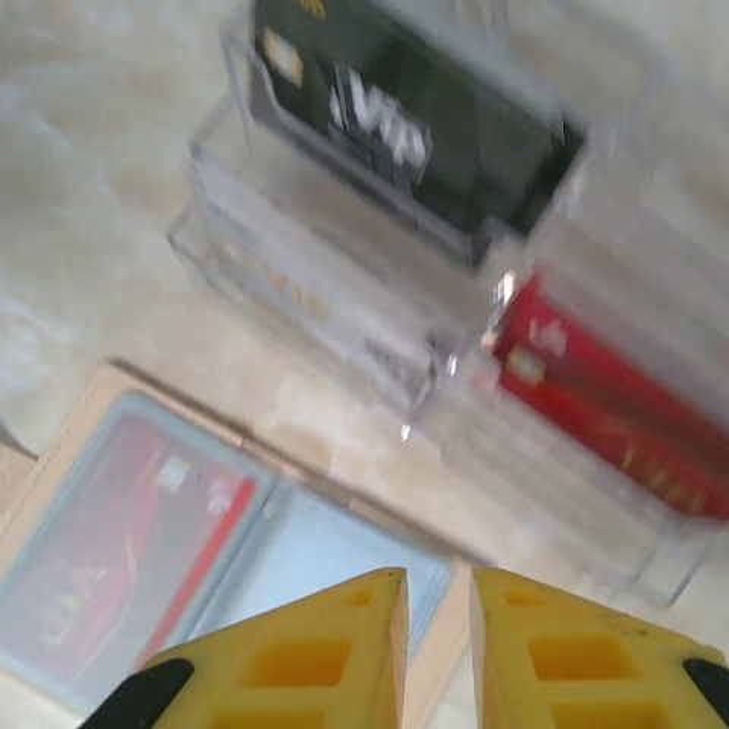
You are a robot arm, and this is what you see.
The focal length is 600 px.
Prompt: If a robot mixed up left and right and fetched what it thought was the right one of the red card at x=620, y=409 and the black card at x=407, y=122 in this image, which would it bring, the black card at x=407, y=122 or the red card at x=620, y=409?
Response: the black card

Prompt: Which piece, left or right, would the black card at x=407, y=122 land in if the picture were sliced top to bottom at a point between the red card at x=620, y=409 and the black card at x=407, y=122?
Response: left

